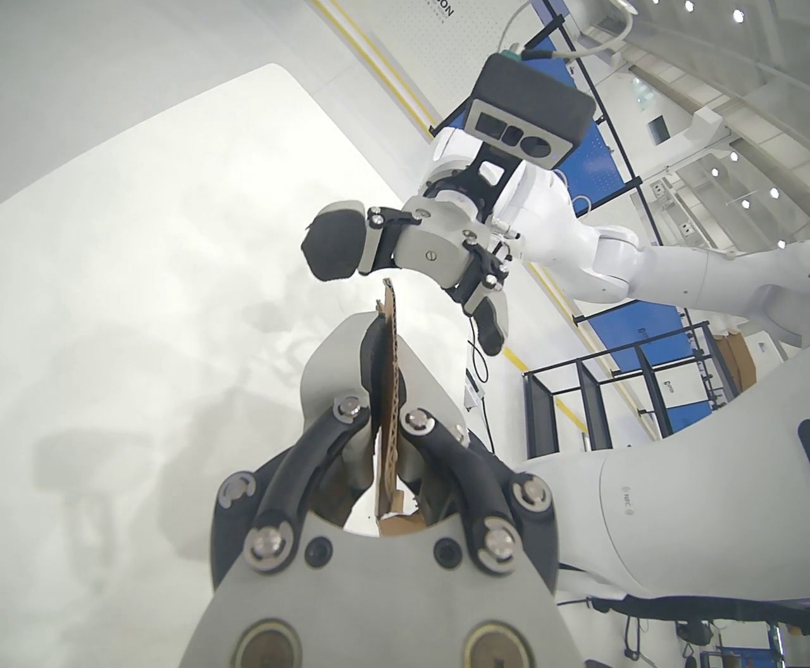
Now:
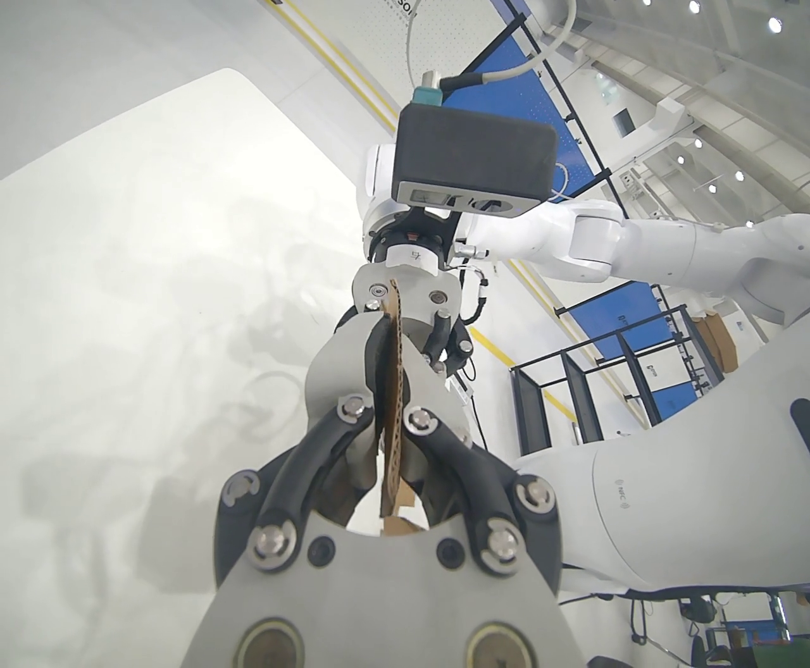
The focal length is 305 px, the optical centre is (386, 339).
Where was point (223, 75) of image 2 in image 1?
[266, 69]
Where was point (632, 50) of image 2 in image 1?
[671, 57]
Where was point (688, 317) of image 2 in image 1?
[710, 334]
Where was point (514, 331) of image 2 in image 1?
[530, 336]
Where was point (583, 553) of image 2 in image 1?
[584, 555]
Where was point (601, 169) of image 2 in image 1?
[631, 177]
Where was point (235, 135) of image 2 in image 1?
[277, 130]
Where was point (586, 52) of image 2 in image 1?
[624, 56]
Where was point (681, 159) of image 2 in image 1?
[715, 172]
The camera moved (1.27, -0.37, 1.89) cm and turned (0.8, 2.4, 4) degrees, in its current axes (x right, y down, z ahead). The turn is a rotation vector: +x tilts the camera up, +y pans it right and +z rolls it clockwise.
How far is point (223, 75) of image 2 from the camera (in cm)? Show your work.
In image 1: (266, 69)
Lens distortion: too large to triangulate
Depth by eye ≈ 43.8 cm
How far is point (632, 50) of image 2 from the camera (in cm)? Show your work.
In image 1: (671, 57)
Lens distortion: too large to triangulate
Depth by eye ≈ 380.3 cm
